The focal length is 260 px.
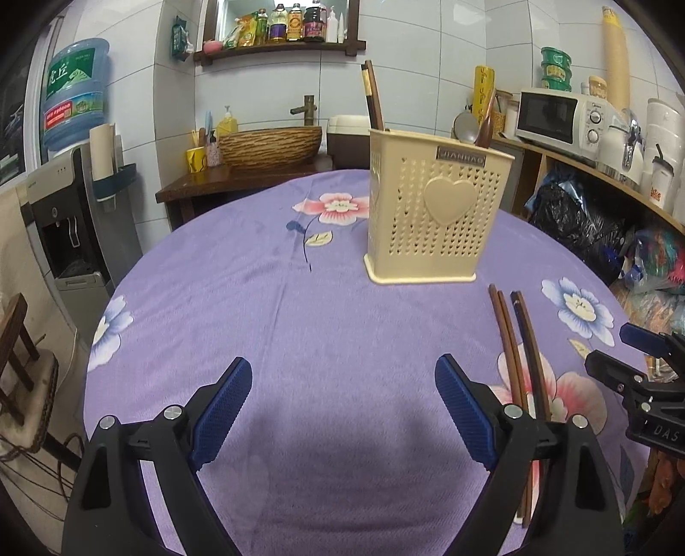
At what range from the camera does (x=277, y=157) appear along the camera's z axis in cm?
74.4

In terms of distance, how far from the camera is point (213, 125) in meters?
0.938

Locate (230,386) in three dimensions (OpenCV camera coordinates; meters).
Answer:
(-0.044, 0.039, 0.090)

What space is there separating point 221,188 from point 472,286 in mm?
755

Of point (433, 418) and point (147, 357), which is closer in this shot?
point (433, 418)

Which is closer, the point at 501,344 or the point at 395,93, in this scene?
the point at 501,344

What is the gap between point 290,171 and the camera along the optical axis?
759mm

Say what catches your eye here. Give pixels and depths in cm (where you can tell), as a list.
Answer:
- purple flowered tablecloth (257, 326): 21.9 cm
- cream perforated utensil holder (433, 213): 23.0 cm
- microwave (557, 115)
- sink stand (246, 176): 73.9 cm

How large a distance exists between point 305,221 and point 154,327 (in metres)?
0.269

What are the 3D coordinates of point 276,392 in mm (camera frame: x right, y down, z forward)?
(-46, 74, 169)

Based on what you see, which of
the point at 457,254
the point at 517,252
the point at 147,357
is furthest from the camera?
the point at 517,252

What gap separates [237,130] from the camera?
972 millimetres

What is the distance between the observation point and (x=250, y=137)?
67.7 centimetres

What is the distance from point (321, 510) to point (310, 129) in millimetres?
914

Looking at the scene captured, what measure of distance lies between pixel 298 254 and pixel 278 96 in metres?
1.049

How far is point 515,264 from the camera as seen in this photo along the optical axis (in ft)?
1.075

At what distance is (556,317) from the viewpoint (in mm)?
238

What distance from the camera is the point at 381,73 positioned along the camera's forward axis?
0.921 metres
